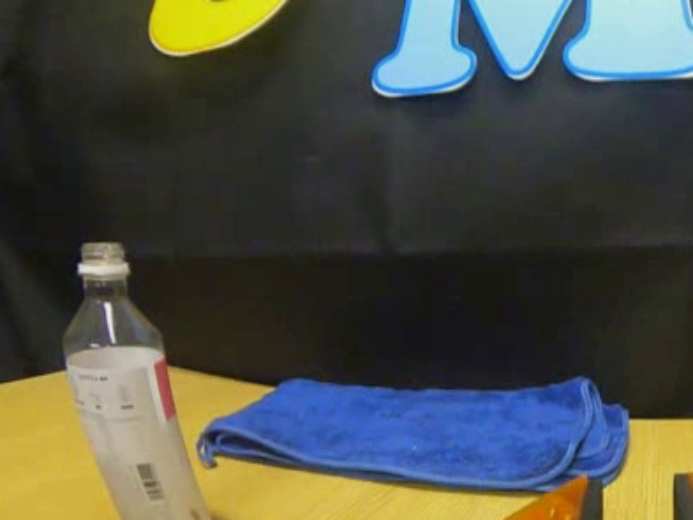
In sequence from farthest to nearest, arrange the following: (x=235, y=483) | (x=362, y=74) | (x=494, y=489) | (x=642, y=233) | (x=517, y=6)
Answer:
(x=362, y=74) > (x=517, y=6) > (x=642, y=233) > (x=235, y=483) > (x=494, y=489)

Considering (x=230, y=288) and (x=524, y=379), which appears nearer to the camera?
(x=524, y=379)

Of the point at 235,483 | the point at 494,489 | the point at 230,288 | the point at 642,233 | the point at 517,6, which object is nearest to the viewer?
the point at 494,489

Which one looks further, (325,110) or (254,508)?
(325,110)

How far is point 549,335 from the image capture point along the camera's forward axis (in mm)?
509

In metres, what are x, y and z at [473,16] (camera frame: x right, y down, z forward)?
(0.110, -0.286, 0.533)

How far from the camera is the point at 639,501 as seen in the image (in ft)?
1.037

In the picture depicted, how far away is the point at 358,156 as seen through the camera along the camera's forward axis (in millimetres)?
587

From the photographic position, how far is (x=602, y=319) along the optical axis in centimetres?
48.4

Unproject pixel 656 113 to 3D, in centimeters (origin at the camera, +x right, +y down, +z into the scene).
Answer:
(27.8, -15.9, 44.9)

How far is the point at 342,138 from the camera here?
1.952 ft

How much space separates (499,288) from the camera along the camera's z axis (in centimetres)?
52.7

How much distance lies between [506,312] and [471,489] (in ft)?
0.697

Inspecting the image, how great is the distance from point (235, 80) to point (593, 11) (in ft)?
1.391

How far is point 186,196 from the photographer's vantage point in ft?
2.301

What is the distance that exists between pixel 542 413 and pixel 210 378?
0.453 m

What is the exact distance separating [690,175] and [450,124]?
0.794 feet

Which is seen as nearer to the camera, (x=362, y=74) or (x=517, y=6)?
(x=517, y=6)

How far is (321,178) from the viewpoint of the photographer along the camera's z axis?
60.8cm

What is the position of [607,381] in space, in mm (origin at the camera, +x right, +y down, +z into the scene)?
(241, 136, 486)

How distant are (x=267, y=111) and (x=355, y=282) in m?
0.243

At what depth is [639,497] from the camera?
32.1cm

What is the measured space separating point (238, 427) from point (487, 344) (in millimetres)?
260
